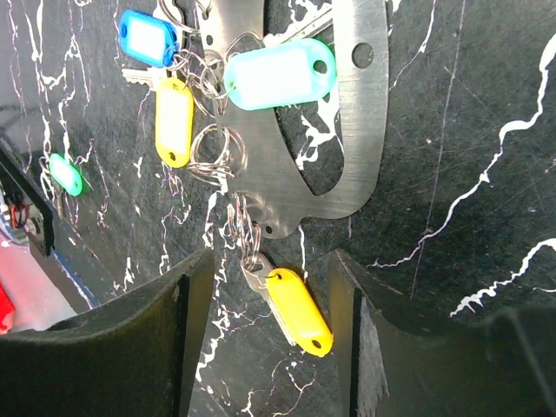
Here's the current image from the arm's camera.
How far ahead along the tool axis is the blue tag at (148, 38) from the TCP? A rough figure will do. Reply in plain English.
11 cm.

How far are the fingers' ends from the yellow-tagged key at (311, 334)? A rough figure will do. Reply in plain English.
That's about 6 cm.

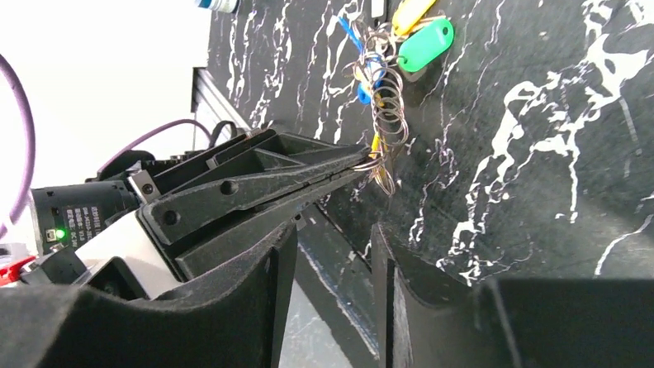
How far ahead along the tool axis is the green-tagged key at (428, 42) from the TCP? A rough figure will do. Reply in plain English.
17 cm.

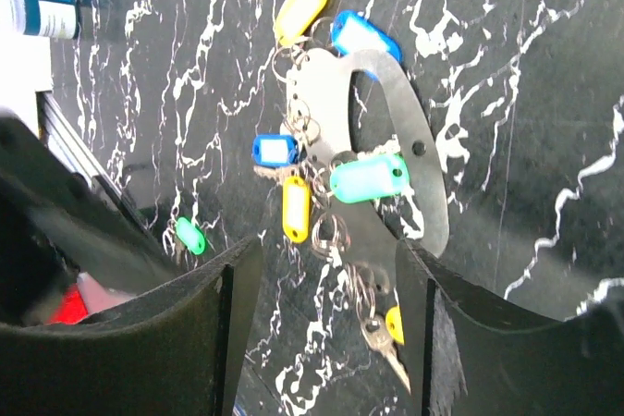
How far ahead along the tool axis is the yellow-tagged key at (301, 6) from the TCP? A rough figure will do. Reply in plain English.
16 cm.

